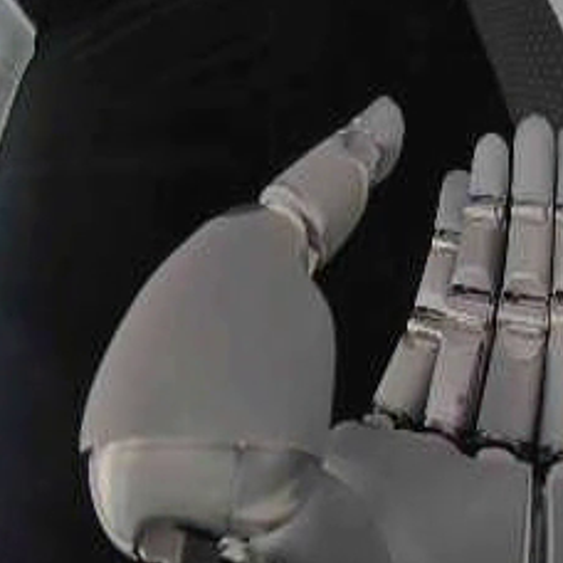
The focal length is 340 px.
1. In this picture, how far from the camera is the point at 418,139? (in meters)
It's about 0.67m away.
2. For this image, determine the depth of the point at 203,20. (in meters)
1.01m.
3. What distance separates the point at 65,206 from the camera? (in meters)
The depth is 0.98m.
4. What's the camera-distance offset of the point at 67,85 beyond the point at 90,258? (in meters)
0.31m.
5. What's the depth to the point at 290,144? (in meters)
The depth is 0.77m.
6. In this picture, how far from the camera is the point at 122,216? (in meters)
Estimated at 0.88m.
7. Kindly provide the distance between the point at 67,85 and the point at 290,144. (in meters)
Estimated: 1.10m.
